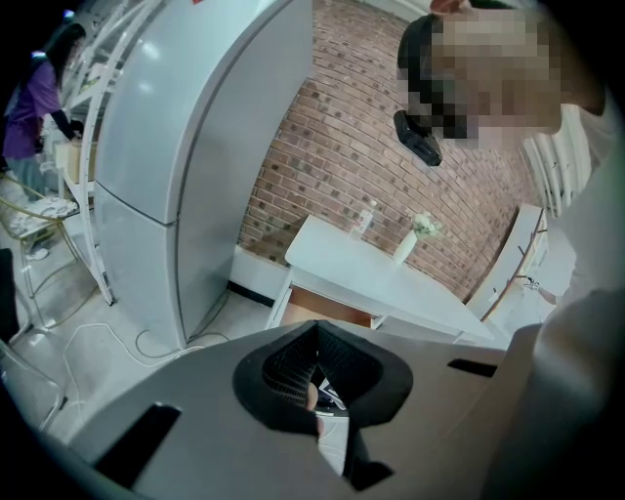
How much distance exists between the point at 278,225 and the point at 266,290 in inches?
18.30

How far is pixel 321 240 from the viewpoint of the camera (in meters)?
0.494

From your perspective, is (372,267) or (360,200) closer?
(372,267)

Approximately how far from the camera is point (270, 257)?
0.925 metres

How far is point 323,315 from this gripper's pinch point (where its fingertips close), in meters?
0.407

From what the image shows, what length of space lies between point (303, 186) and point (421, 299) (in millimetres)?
757

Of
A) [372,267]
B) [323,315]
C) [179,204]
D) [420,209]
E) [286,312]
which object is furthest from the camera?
[420,209]

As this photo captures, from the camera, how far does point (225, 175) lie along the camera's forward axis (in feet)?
1.381

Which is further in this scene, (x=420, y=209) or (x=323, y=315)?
(x=420, y=209)

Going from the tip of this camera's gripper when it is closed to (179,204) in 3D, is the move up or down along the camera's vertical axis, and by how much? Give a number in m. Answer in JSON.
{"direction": "up", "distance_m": 0.161}

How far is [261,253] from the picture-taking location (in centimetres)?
91.6

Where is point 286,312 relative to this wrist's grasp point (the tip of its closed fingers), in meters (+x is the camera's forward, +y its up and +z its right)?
(0.323, -0.143, -0.092)

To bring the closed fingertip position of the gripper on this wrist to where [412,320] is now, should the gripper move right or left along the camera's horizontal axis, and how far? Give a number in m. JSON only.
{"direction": "right", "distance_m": 0.285}

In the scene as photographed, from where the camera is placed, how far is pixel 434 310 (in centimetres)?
43.0

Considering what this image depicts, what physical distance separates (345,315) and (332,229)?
438 mm

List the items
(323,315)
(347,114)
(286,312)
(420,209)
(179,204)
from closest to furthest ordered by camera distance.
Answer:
(179,204) < (286,312) < (323,315) < (347,114) < (420,209)

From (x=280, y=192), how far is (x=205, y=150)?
1.679 feet

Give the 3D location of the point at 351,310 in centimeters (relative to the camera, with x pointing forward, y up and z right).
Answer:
(42.9, -19.0, 11.5)

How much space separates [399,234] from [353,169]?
49.1 centimetres

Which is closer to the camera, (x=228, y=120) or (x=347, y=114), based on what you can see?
(x=228, y=120)

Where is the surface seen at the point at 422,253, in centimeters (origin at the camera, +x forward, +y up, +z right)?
(89.6, -3.4, 75.5)

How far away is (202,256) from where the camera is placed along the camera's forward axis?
1.620ft

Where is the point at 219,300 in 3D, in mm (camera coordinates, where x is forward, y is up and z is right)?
(861, -346, -630)

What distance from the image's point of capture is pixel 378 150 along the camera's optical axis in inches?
26.82

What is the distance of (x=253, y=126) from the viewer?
1.350 ft

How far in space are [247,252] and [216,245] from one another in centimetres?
31.8

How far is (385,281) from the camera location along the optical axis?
1.447 feet
